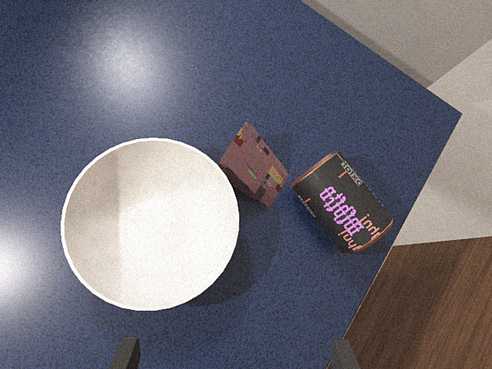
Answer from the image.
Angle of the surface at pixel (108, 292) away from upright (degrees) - 18°
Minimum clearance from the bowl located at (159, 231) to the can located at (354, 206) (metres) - 0.079 m
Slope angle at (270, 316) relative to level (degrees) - 0°
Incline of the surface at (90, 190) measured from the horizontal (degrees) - 64°
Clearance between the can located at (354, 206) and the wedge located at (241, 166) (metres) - 0.013 m
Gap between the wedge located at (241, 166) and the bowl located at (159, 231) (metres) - 0.005 m
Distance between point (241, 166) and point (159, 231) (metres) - 0.128 m
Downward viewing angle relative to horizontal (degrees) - 74°
